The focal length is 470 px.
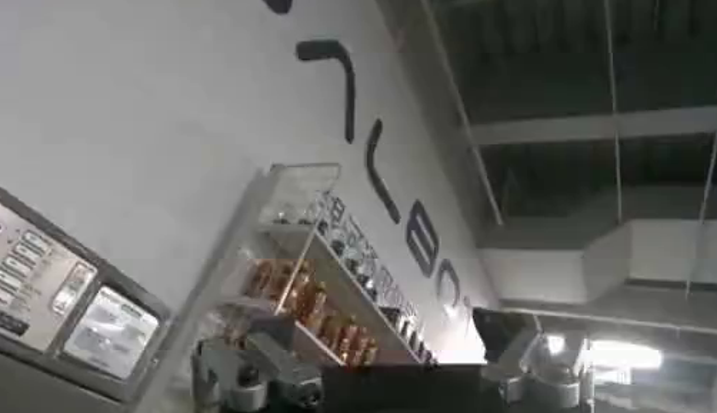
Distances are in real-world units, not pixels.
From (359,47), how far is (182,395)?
1.991m

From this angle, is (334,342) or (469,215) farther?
(469,215)

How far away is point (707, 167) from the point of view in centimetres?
381.1

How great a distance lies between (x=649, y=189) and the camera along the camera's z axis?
418.1 cm

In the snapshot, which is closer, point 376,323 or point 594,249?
point 376,323

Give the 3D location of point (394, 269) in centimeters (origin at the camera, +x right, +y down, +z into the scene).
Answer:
(24.5, 42.1, 317.2)

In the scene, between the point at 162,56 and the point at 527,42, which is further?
the point at 527,42

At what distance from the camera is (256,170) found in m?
2.051

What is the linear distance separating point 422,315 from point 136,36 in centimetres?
272.0

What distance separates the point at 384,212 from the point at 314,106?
0.924 metres

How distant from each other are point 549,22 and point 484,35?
0.530m

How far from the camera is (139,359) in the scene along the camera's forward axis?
2.076 ft

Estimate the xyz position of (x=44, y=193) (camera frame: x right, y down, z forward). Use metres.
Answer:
(-0.881, -0.036, 1.334)

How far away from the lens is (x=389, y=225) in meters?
3.091

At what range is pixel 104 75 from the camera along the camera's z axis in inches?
57.94

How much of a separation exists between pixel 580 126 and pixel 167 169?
118.61 inches

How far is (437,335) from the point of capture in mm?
3864

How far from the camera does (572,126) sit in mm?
3546

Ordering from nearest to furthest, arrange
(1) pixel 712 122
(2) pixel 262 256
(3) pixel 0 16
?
(3) pixel 0 16 → (2) pixel 262 256 → (1) pixel 712 122

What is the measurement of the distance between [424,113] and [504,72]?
1.140 metres

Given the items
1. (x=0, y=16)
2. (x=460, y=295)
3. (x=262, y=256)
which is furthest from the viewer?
(x=460, y=295)

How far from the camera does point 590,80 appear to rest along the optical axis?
140.94 inches

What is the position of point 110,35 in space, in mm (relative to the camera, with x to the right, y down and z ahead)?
(-772, -533, 1481)
